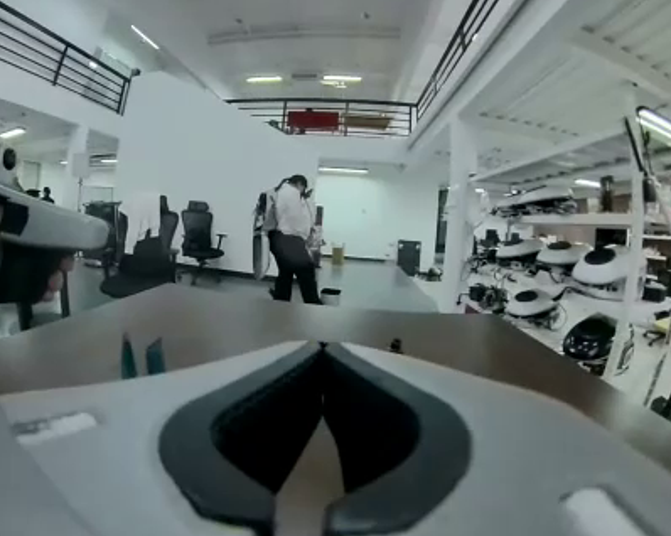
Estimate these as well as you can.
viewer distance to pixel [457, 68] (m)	2.0
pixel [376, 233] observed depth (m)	6.0
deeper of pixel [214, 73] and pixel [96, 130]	pixel [214, 73]
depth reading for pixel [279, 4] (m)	3.8
